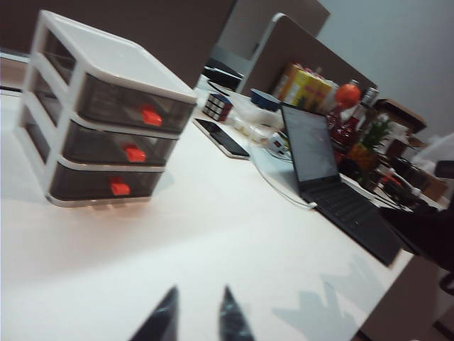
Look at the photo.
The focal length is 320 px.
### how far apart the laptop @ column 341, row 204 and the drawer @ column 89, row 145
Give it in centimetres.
roughly 61.7 centimetres

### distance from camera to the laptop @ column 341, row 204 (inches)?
Depth: 30.7 inches.

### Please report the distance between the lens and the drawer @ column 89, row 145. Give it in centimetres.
Approximately 32.9 centimetres.

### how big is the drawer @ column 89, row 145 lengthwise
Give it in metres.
It measures roughly 0.122 metres.

